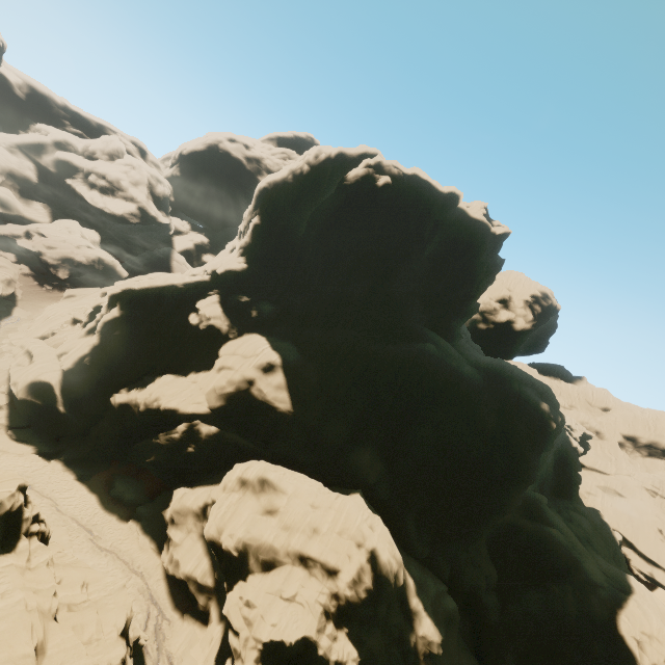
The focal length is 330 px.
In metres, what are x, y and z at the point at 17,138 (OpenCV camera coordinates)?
(-74.75, -45.93, 78.81)

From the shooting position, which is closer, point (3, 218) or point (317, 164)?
point (317, 164)

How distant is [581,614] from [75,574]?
131 feet

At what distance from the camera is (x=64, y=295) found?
50.6 metres

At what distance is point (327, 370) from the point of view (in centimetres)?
3700

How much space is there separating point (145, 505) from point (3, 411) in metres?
18.2

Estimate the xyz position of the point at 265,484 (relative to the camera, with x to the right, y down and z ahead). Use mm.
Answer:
(-4800, 10902, 23812)

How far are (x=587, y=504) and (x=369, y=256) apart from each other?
68.0 m

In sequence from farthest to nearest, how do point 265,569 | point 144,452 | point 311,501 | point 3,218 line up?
point 3,218
point 144,452
point 311,501
point 265,569

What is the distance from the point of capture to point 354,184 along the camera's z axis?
118 feet

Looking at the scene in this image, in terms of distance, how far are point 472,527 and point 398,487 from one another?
8.93 metres

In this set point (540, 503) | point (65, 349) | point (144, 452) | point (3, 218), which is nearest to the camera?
point (144, 452)

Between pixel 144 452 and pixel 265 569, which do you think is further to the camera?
pixel 144 452

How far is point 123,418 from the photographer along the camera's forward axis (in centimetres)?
3206

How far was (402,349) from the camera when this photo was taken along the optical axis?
40.1m

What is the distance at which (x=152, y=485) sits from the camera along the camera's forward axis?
108ft

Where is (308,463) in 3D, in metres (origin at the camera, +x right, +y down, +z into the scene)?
(-2.39, 12.88, 32.59)

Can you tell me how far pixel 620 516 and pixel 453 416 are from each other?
55.5m

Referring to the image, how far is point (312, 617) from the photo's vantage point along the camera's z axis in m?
19.6

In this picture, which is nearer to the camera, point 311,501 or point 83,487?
point 311,501

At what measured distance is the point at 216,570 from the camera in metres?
23.8

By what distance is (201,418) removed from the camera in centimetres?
3078

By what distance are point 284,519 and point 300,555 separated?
242 centimetres
